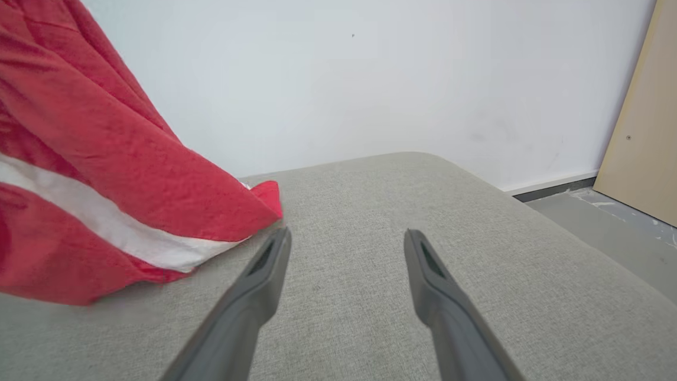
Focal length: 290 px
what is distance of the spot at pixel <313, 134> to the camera Maybe 26.3 inches.
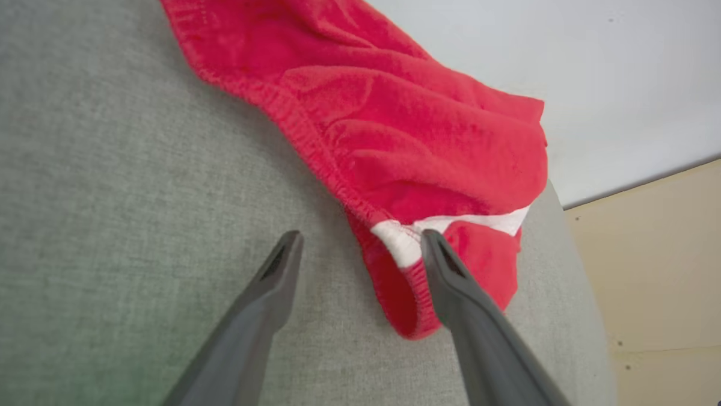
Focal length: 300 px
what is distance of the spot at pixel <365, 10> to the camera Maybe 5.4 inches.
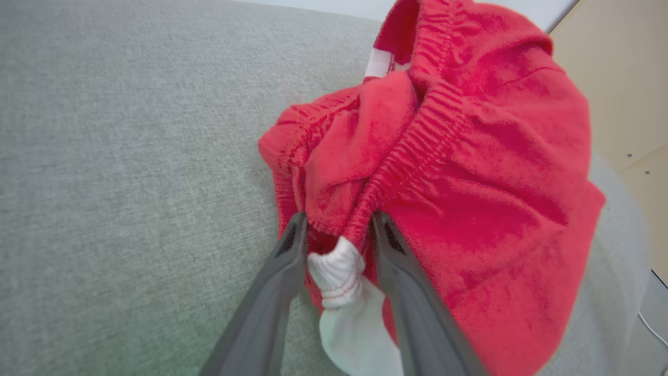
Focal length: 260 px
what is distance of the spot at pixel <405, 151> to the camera Maybe 3.7 inches.
